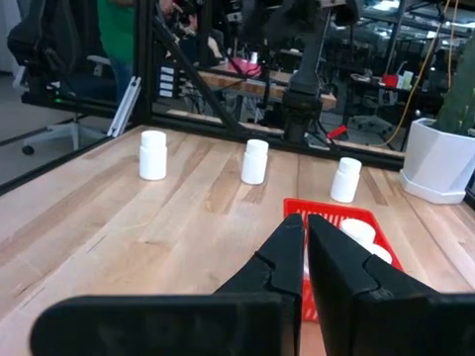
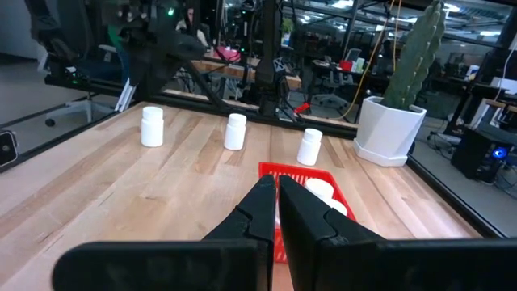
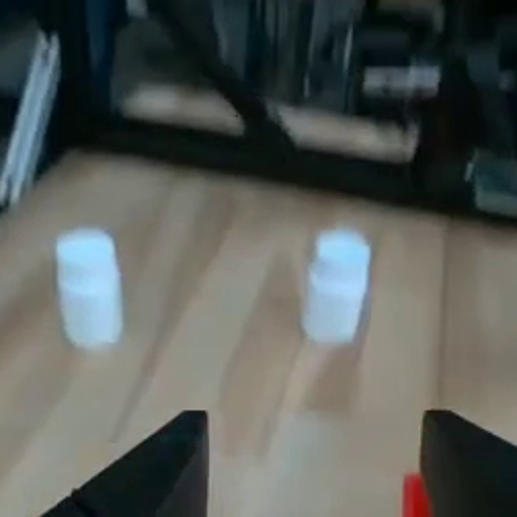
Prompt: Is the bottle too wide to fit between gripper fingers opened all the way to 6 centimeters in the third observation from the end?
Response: Nope.

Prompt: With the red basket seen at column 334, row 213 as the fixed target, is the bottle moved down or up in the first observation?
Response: down

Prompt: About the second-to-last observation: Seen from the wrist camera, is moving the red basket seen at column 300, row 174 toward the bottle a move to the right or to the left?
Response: left

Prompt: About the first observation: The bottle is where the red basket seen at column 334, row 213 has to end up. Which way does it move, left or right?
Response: left

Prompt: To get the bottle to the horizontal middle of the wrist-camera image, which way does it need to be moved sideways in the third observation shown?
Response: right

